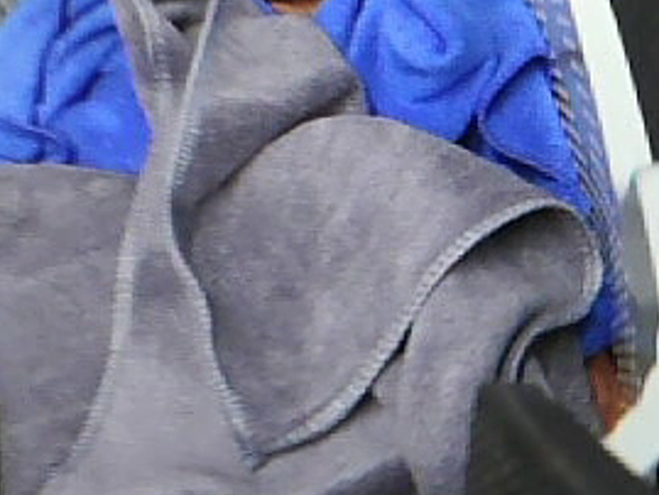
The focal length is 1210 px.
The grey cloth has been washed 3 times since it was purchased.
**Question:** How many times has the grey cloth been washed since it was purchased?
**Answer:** 3 times

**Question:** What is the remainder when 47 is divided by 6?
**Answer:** 5

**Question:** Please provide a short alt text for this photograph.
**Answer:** Crumpled cloths with stitched edges lie in a loose pile, seen up close.

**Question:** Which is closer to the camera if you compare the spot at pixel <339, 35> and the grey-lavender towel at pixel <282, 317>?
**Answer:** That's the grey-lavender towel at pixel <282, 317>.

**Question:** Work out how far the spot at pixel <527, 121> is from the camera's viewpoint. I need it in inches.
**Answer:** Close to 17.6 inches.

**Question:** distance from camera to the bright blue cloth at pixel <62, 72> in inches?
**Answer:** It's roughly 19.4 inches from the lens.

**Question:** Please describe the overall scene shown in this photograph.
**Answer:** The photograph is a close view of soft, crumpled fabric. A grey cloth with pale stitched edges lies in loose folds across most of the scene, with bright blue fabric visible behind it. White surfaces appear along the right side, and a dark shape is visible at the bottom.

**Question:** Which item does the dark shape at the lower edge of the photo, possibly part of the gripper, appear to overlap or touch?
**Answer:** The grey cloth

